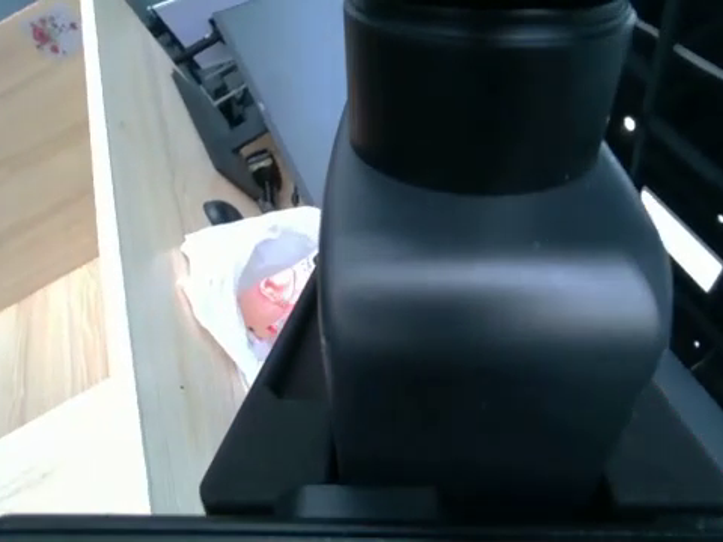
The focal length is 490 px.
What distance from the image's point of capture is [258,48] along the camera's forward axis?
3.265 ft

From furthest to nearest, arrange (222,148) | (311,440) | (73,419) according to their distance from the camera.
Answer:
(222,148) → (73,419) → (311,440)

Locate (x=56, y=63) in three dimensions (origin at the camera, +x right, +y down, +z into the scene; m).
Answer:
(-0.538, -0.368, 0.924)

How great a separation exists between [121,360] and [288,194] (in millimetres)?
770

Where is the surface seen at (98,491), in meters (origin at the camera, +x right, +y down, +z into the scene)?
(-0.158, 0.133, 0.312)

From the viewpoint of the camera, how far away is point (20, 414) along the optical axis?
112.2 cm

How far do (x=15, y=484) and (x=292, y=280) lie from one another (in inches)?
13.03

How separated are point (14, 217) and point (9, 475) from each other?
933mm

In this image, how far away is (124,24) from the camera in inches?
31.83

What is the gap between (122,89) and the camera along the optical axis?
25.47 inches

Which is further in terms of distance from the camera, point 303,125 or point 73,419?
point 303,125

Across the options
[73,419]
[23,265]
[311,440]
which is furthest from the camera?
[23,265]

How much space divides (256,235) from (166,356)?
9.29 inches

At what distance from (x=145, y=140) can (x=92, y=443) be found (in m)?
0.41

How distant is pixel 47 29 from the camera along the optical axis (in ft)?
2.91

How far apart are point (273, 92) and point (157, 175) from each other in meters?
0.45

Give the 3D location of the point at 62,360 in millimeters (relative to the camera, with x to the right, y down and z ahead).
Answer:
(-660, 199, 1154)

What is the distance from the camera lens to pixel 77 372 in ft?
3.67

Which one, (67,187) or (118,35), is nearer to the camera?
(118,35)

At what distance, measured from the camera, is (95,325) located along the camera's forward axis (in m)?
1.17

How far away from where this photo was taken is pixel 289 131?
972 millimetres

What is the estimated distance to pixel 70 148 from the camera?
103.7cm

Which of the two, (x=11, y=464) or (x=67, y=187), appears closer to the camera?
(x=11, y=464)
